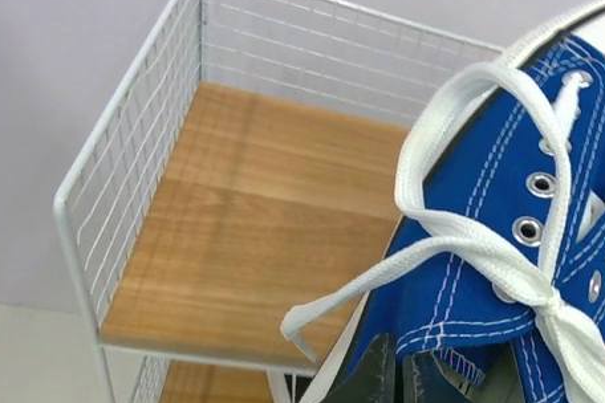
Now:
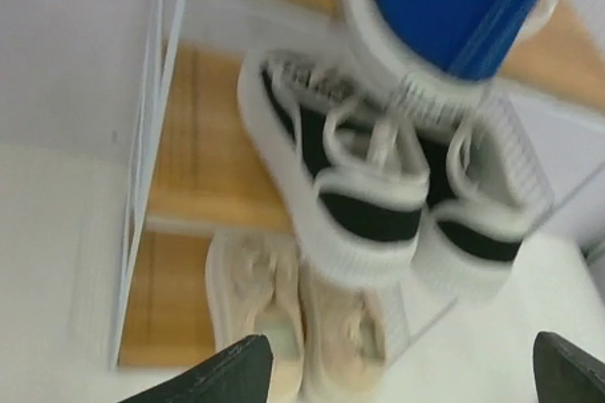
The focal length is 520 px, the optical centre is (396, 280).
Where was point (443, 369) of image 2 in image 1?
out of view
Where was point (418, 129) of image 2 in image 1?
hidden
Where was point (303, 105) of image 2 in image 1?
hidden
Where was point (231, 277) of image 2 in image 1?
out of view
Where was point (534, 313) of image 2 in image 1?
out of view
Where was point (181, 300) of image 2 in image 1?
out of view
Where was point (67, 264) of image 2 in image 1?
out of view
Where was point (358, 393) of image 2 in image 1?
out of view
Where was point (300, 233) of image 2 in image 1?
out of view
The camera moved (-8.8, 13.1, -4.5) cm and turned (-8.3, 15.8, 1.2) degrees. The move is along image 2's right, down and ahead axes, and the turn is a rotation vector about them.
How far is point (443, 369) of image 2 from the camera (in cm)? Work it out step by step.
Match in image 1: out of view, so can't triangulate
Depth by eye ≈ 69.3 cm
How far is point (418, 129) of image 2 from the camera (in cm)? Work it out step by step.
Match in image 1: hidden, so can't triangulate
Depth by eye ≈ 37.9 cm
